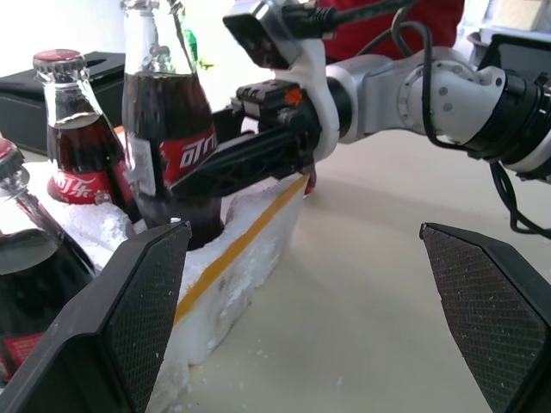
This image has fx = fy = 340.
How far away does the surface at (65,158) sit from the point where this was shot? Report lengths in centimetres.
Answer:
22.5 centimetres.
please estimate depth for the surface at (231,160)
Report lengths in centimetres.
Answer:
18.0 centimetres.
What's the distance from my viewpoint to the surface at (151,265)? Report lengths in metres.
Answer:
0.074 metres.
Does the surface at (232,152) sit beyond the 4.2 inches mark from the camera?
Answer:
Yes.
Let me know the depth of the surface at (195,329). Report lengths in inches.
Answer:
8.3 inches.
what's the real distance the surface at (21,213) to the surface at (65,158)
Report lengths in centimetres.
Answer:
10.8 centimetres.
